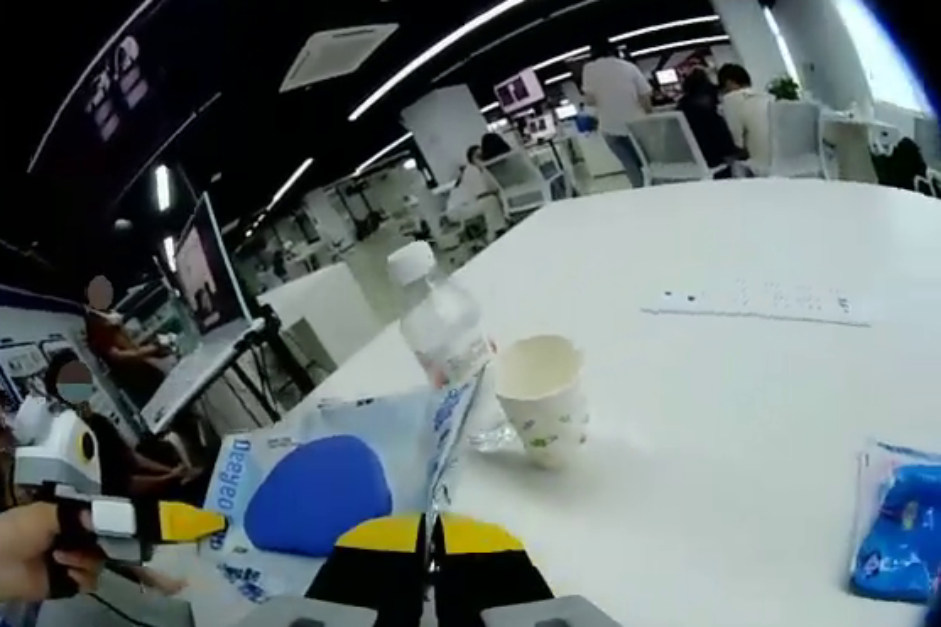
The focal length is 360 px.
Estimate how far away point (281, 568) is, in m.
0.160
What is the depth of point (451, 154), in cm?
495.1
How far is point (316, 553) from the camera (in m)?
0.153
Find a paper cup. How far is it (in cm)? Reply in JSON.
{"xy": [529, 382], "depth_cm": 23.7}
